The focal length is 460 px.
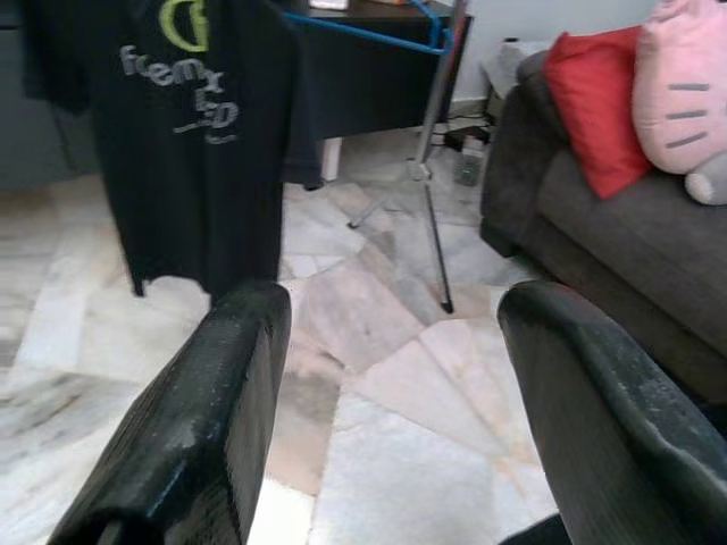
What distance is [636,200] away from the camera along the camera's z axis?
0.976m

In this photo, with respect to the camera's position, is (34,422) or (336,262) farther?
(336,262)

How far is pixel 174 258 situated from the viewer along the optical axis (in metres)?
0.835

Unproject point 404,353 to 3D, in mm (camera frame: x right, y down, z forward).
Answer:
(84, 191, 1054)

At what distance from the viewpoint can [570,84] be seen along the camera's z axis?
970 mm

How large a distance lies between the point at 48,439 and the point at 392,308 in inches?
29.26

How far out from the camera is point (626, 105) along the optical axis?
95.9cm

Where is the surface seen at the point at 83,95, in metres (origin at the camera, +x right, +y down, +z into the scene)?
(-0.407, -0.250, 0.654)

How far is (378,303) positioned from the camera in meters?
1.156

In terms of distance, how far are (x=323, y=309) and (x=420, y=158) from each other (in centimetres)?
42.4

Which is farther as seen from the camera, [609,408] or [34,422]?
[34,422]

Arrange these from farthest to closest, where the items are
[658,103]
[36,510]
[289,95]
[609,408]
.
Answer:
[658,103]
[36,510]
[289,95]
[609,408]

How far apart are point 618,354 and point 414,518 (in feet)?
2.790

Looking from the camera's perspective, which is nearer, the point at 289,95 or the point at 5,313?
the point at 289,95

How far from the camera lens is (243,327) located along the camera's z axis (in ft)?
0.238

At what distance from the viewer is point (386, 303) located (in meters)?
1.160

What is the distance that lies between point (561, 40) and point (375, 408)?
0.858 m

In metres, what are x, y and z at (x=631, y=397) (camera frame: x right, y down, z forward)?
(0.035, 0.017, 0.061)

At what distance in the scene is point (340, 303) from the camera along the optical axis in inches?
44.74

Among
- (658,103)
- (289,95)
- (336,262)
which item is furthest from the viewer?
(336,262)

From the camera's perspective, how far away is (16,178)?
965mm

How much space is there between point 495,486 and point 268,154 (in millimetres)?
719

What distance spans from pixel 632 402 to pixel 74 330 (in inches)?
44.25
